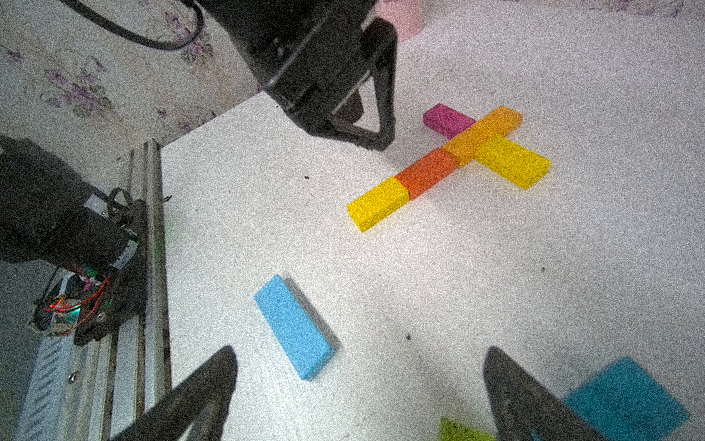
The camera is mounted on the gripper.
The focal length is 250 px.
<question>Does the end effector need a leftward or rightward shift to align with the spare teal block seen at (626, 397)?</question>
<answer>right</answer>
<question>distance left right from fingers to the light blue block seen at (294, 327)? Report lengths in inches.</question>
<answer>left by 1.9</answer>
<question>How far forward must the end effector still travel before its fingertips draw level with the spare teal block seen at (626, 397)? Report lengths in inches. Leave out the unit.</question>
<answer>0.7</answer>
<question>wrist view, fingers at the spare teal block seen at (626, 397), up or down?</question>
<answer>down</answer>
